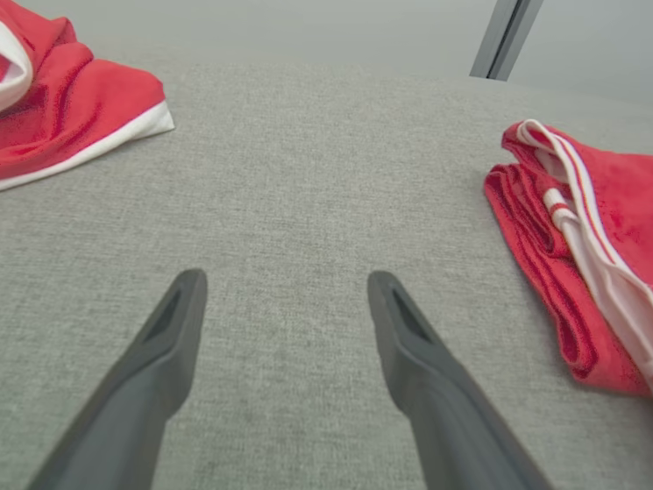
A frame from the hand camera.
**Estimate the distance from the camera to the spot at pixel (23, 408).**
13 cm

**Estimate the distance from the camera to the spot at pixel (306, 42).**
69 cm

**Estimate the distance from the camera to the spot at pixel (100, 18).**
66 cm

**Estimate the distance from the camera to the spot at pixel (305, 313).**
17 cm

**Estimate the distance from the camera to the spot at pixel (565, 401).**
16 cm

